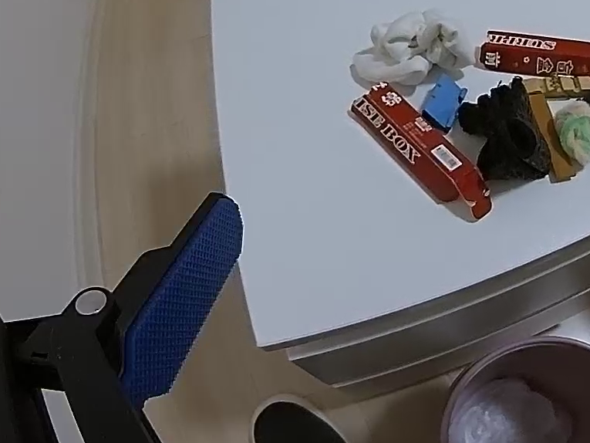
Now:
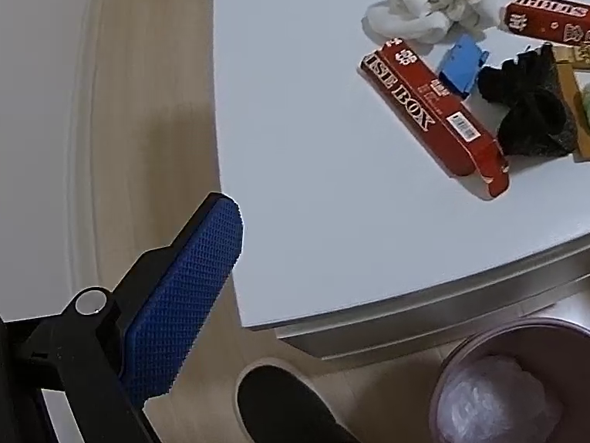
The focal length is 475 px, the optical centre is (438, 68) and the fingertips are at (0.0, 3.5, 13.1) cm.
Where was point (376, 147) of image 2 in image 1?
[369, 180]
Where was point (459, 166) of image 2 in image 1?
[444, 193]
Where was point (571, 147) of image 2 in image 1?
[546, 169]
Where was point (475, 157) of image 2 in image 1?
[458, 183]
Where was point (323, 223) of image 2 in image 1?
[326, 250]
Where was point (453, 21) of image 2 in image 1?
[432, 63]
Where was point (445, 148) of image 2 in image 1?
[431, 178]
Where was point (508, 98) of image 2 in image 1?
[484, 129]
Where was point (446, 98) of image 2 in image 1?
[429, 133]
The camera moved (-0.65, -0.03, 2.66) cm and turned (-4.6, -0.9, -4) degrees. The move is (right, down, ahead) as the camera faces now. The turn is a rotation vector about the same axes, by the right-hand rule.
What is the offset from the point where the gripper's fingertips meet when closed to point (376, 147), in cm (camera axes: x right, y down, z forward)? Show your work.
In image 1: (369, 180)
Lens distortion: too large to triangulate
Depth by eye ≈ 22.6 cm
Right of the camera = (x - centre x) * depth / focal length = (376 - 438) * 22.6 / 475 = -2.9 cm
Down from the camera = (y - centre y) * depth / focal length = (147 - 68) * 22.6 / 475 = 3.8 cm
Offset = (right, down, depth) - fingertips = (-2.9, 3.8, 22.6) - (0.0, 3.5, 13.1) = (-2.9, 0.3, 9.5) cm
Between the fingers? no
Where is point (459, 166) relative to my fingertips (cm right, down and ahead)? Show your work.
In image 1: (444, 193)
Lens distortion: small
With the camera's turn undone = (444, 193) rotated by (4.6, 0.9, 4) degrees = (444, 153)
Shift in x = 444 - 459 = -15 px
Pixels from centre = 444 - 438 = 6 px
Depth = (focal length * move right - pixels from centre * move ahead) / shift = (475 * (-0.65) - 6 * 2.66) / (-15) = (-308.75 - 15.96) / (-15) = -324.71 / (-15) = 21.6 cm
Right of the camera = (x - centre x) * depth / focal length = (459 - 438) * 21.6 / 475 = 1.0 cm
Down from the camera = (y - centre y) * depth / focal length = (166 - 68) * 21.6 / 475 = 4.5 cm
Offset = (right, down, depth) - fingertips = (1.0, 4.5, 21.6) - (0.0, 3.5, 13.1) = (1.0, 1.0, 8.5) cm
Between the fingers? no
